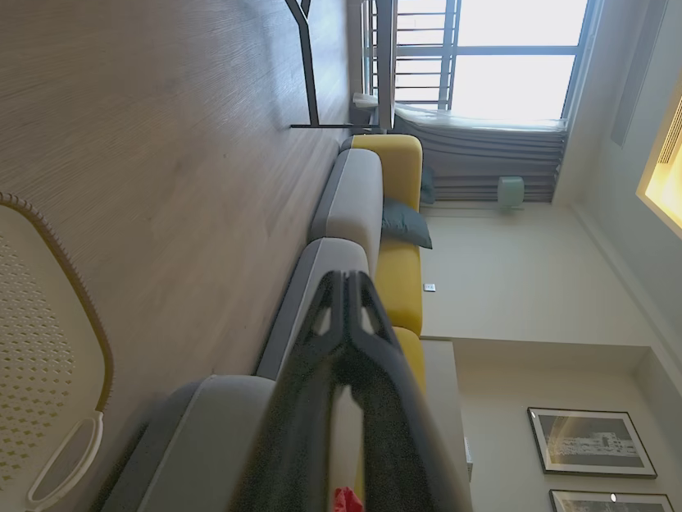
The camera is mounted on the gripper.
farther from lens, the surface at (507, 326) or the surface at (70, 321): the surface at (507, 326)
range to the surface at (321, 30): 2.2 m
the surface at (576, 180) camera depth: 3.7 m
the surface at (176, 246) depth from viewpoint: 0.9 m
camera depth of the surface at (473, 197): 4.0 m
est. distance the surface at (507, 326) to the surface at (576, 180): 1.9 m
